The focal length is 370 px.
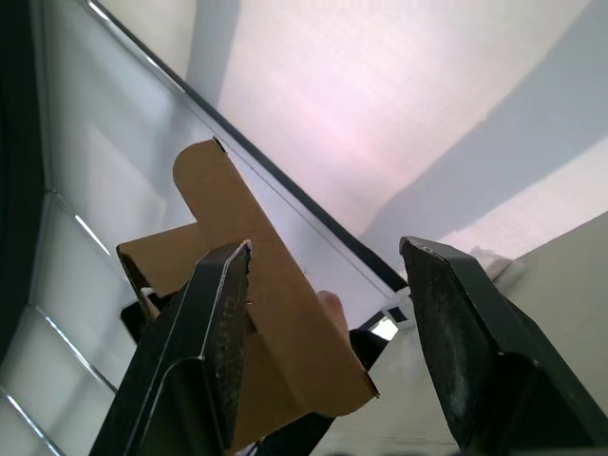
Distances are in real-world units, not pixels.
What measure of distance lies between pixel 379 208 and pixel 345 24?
43.2 cm

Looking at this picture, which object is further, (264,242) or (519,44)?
(519,44)

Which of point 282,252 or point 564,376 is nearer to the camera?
point 564,376

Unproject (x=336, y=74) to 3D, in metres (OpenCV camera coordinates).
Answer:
(0.072, -0.337, 0.823)

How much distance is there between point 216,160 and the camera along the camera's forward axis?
121mm

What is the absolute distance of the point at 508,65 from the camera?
2.027 ft

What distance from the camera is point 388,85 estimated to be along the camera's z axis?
2.543ft

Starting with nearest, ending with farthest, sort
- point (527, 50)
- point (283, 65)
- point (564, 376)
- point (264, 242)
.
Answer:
point (564, 376), point (264, 242), point (527, 50), point (283, 65)

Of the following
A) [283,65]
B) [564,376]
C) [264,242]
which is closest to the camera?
[564,376]

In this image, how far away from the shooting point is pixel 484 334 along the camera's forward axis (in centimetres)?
6.3

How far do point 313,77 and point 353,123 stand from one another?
14.4cm

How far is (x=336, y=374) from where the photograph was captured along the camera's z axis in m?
0.108

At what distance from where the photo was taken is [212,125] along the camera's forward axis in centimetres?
113.2

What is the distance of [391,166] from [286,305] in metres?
0.815

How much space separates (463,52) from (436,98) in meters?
0.101

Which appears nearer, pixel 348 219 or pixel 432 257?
pixel 432 257

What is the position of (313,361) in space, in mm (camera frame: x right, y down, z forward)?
(3, 39, 106)

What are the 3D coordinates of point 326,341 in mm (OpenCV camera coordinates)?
(6, 33, 106)

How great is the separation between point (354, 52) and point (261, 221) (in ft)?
2.481

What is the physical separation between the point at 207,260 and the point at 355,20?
0.803m

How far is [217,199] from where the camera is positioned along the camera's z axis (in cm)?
11.8

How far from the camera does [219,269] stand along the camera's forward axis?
80 millimetres

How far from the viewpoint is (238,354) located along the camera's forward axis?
0.076 meters
